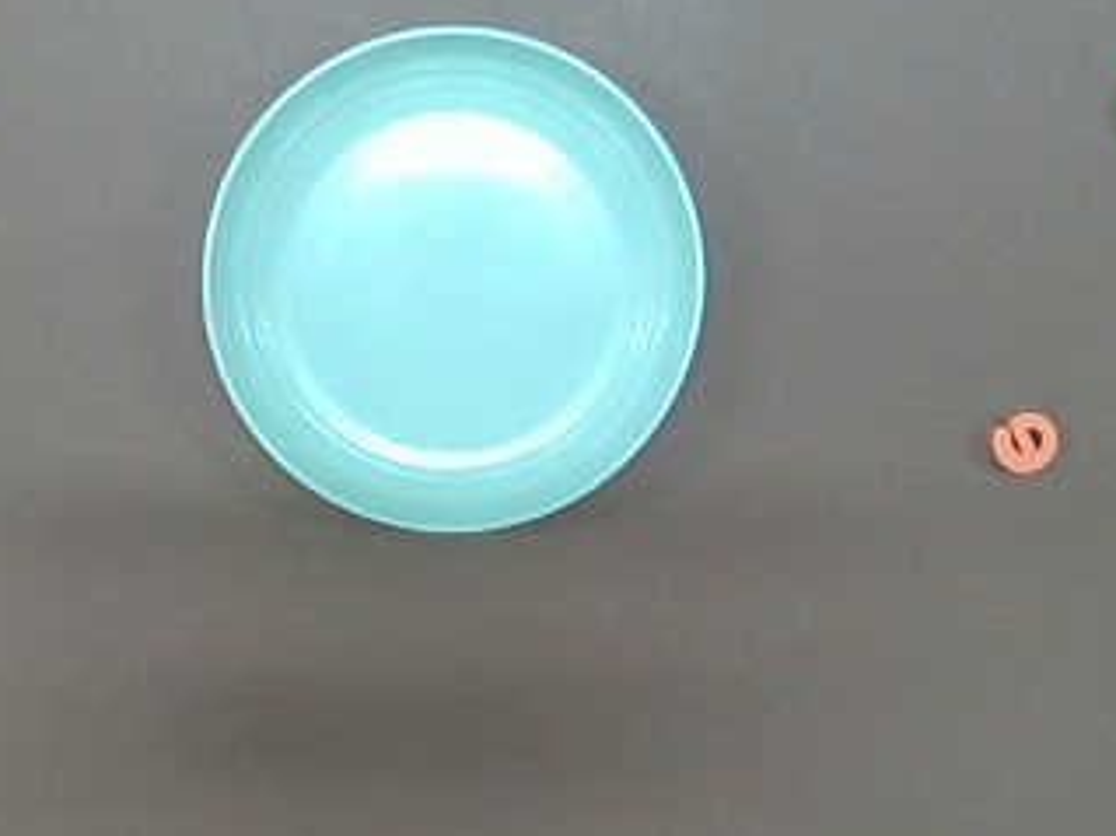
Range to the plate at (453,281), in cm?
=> 55.4 centimetres.
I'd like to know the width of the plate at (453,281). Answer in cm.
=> Probably around 19.5 centimetres.
